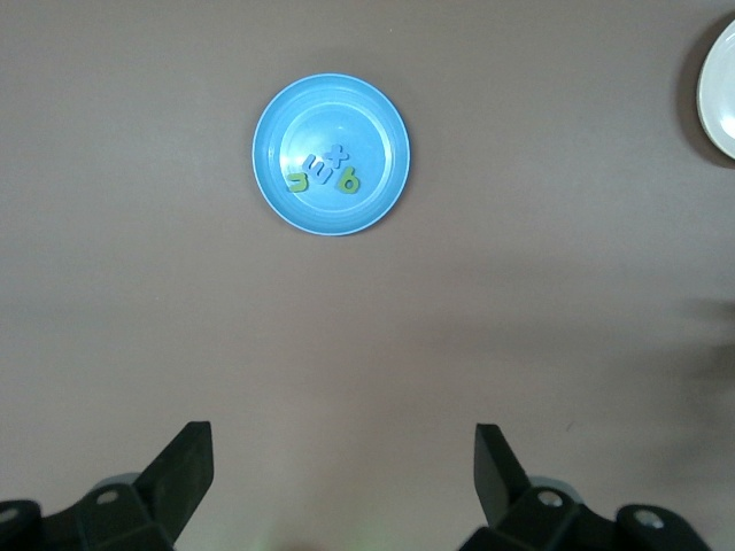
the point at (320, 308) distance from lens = 24.4 inches
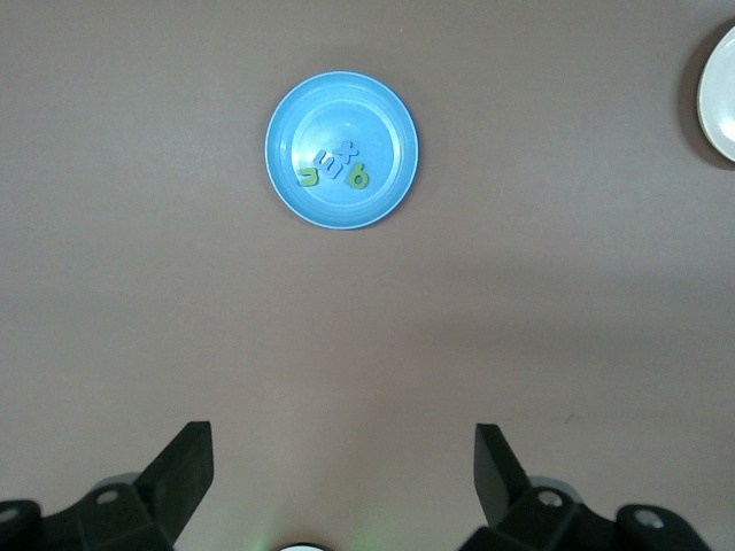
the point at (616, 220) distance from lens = 24.3 inches
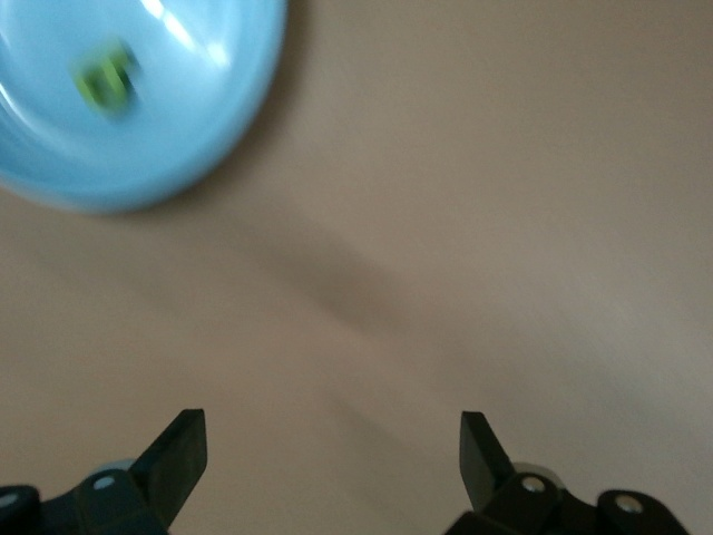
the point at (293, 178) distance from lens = 8.9 inches
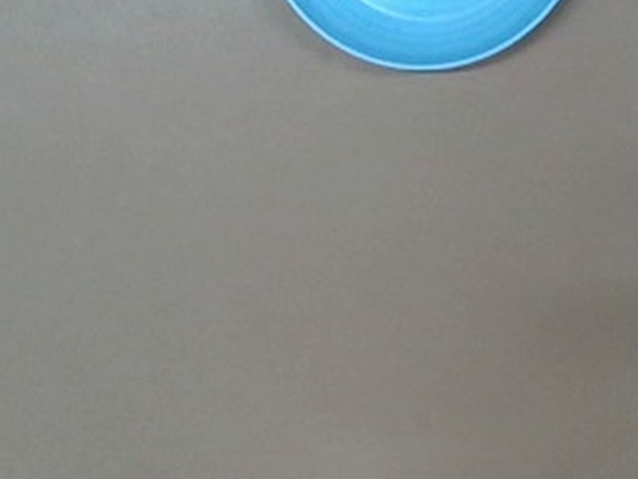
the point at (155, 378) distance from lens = 26.2 inches
